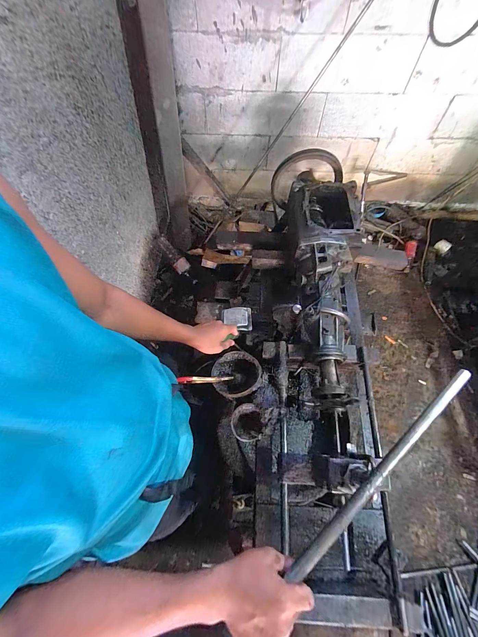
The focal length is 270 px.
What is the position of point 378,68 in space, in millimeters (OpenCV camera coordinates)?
(625, -1120, 1202)

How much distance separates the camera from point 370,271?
1600 mm

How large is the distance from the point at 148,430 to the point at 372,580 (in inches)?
22.31

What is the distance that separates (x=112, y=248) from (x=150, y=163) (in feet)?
2.008

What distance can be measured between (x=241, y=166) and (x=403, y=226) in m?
1.079

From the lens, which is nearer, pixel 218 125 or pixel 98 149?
pixel 98 149

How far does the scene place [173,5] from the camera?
3.598 feet

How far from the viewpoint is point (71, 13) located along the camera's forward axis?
2.630 feet

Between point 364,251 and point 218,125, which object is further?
point 218,125

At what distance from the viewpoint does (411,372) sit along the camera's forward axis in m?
1.379

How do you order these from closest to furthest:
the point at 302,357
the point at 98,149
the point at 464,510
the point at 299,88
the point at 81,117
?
the point at 302,357
the point at 81,117
the point at 98,149
the point at 464,510
the point at 299,88

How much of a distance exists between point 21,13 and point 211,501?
1.602m

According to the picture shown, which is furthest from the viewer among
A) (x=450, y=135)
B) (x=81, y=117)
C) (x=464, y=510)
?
(x=450, y=135)

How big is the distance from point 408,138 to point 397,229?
19.23 inches

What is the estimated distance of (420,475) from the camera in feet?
3.910

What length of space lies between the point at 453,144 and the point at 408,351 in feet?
3.756

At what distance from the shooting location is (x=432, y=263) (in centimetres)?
159.8

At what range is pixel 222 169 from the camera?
1.678m

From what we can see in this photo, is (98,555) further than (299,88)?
No

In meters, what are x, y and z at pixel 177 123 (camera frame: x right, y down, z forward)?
(-0.286, -0.904, 1.244)

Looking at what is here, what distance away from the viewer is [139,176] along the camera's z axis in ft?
4.347

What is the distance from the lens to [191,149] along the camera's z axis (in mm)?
1576

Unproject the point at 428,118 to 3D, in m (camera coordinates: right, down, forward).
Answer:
(0.951, -1.008, 1.352)
